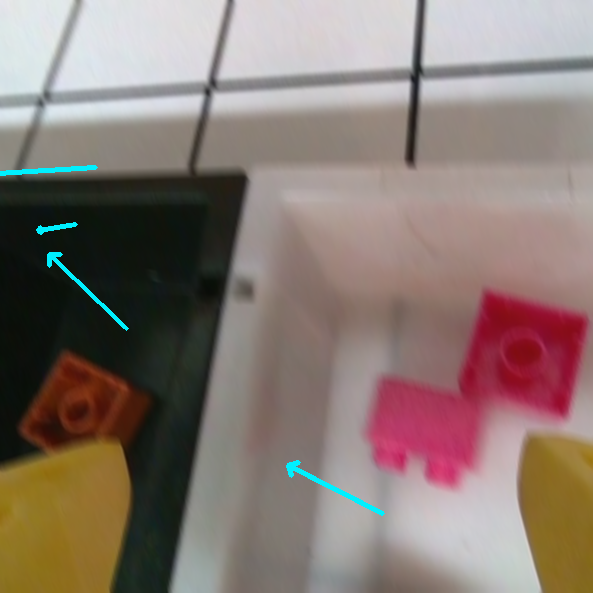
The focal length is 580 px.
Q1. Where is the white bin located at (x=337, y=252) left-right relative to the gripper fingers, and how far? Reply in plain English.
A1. The left-right offset of the white bin located at (x=337, y=252) with respect to the end effector is 0.7 cm right.

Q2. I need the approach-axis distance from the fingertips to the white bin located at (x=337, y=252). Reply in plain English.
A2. In the pointing direction, the distance still to close between the jaws and the white bin located at (x=337, y=252) is 8.8 cm.

